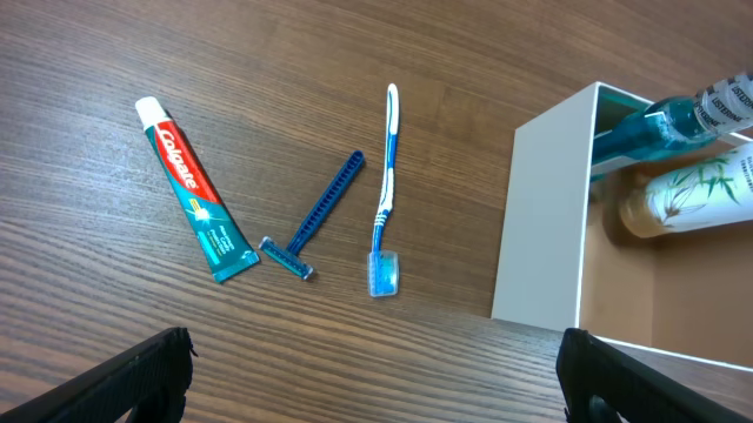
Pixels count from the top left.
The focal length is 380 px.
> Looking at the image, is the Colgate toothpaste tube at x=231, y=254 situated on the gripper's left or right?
Left
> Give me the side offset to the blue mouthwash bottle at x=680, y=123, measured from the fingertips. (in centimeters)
19.7 centimeters right
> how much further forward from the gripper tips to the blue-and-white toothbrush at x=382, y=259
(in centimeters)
Around 19.5 centimeters
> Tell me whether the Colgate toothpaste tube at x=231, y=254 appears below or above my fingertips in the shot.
Above
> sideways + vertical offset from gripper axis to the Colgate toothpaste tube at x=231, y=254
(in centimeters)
10.8 centimeters left / 8.1 centimeters down
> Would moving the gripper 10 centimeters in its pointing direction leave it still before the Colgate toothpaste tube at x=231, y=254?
Yes
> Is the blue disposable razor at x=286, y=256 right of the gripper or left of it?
Left
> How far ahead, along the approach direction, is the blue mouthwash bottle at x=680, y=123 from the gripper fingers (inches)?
Around 6.9 inches
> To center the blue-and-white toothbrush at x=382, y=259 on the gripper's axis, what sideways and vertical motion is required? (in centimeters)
0.5 centimeters right / 10.1 centimeters down
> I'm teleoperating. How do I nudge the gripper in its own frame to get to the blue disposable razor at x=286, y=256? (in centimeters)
6.9 centimeters left / 8.8 centimeters down / 17.8 centimeters forward
